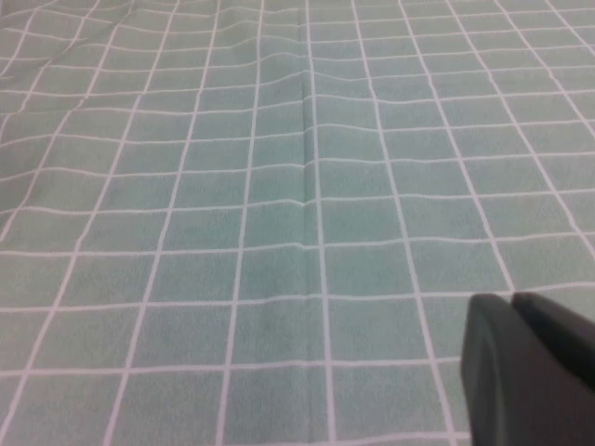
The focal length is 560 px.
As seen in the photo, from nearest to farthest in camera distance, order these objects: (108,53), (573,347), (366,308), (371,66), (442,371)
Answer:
(573,347) → (442,371) → (366,308) → (371,66) → (108,53)

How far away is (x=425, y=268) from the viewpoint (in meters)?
0.303

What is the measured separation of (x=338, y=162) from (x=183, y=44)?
9.73 inches

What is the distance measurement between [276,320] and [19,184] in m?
0.214

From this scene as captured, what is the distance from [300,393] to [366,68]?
0.316 m

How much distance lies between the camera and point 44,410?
0.829 ft

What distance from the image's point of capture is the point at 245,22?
0.563 metres

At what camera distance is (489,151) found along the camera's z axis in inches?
14.89

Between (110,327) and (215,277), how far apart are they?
59mm

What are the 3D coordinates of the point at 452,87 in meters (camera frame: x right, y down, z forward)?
(0.128, -0.112, 0.445)

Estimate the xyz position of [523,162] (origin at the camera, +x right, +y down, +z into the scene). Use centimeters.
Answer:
(15.2, -4.4, 36.8)

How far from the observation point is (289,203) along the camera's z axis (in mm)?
349

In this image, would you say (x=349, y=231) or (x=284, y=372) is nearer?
(x=284, y=372)

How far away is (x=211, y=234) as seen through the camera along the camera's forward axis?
13.15 inches

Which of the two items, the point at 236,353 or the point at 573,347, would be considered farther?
the point at 236,353

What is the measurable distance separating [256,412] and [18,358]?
12.2cm

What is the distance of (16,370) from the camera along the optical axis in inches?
10.60

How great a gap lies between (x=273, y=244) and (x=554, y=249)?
154mm

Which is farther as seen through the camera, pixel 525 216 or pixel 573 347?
pixel 525 216

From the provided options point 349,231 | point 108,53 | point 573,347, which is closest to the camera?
point 573,347

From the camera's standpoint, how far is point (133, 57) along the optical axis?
1.714 ft

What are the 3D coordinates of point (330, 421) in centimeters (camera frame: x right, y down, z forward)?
(1.7, 8.2, 23.9)

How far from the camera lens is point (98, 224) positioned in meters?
0.347
